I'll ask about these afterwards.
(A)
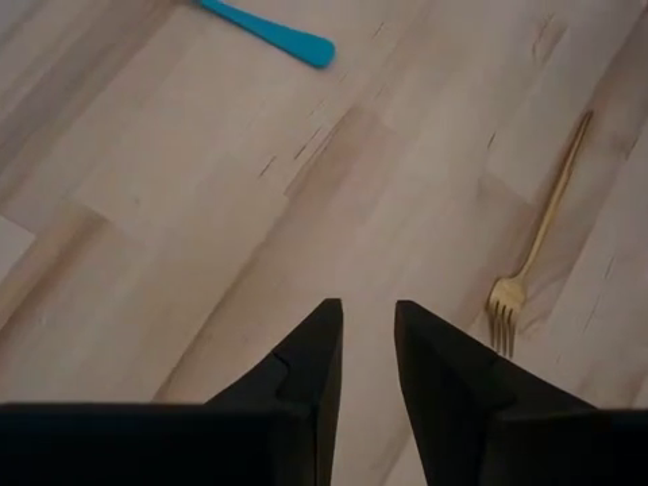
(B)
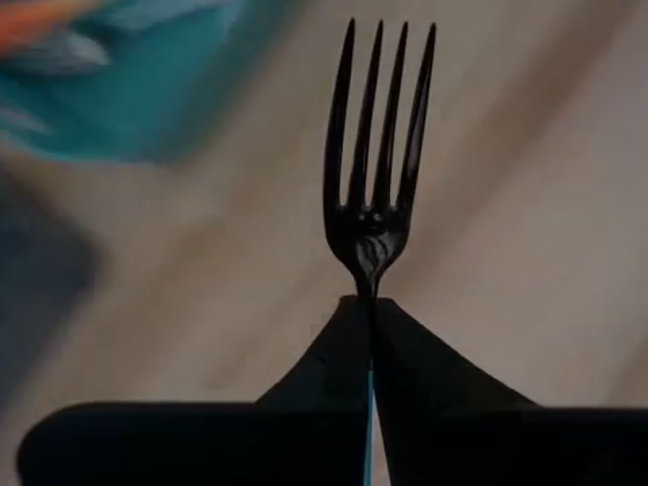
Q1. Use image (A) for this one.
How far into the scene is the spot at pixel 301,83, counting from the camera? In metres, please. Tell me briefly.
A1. It's about 0.257 m away.

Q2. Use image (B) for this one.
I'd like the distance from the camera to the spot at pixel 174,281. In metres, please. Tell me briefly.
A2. Its depth is about 0.243 m.

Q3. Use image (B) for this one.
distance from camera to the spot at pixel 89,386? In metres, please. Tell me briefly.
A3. The camera is 0.248 m from the spot at pixel 89,386.

